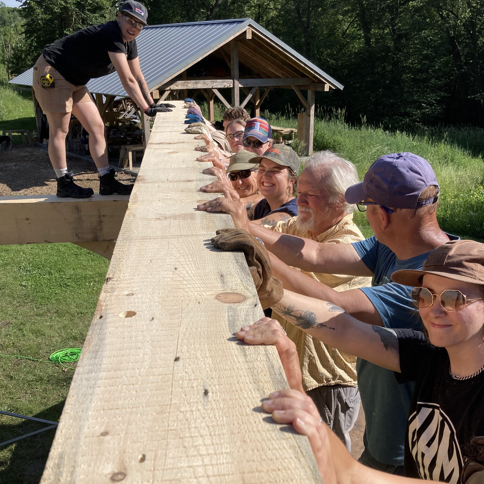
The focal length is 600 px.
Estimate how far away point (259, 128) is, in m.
3.545
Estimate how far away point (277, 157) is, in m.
2.650
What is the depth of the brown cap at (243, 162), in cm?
318.0
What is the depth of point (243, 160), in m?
3.115
